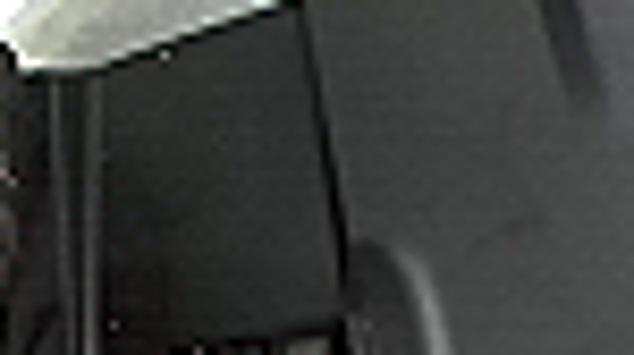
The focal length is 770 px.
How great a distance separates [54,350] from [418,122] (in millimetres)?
300

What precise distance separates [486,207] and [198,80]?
23.4cm

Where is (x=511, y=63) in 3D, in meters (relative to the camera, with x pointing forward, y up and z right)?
(0.475, 0.065, 0.108)

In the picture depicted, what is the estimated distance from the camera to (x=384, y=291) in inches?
18.38

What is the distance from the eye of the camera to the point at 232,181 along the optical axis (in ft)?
1.796

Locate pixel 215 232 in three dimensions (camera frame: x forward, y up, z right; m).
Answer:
(0.542, -0.039, -0.073)

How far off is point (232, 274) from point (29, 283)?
14.3cm

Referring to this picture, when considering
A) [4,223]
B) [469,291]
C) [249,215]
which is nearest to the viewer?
[4,223]

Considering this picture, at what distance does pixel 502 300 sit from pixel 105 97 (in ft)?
1.116

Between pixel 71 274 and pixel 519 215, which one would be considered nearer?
pixel 519 215

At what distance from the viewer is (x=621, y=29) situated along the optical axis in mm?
460

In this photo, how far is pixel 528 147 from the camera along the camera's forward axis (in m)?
0.467

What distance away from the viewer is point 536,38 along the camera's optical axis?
18.60 inches

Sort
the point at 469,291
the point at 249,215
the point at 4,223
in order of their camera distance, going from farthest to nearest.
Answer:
the point at 249,215 > the point at 469,291 > the point at 4,223

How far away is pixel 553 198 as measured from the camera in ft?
1.509

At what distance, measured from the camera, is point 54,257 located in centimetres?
55.0

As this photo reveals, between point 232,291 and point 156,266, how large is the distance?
2.67 inches

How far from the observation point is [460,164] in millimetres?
473

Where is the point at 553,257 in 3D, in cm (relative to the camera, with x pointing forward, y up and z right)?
(45.5, -4.5, 12.8)

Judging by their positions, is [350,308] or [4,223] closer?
[4,223]

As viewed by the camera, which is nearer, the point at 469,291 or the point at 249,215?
the point at 469,291

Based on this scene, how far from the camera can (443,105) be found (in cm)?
48.1

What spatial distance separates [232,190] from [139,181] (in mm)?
82
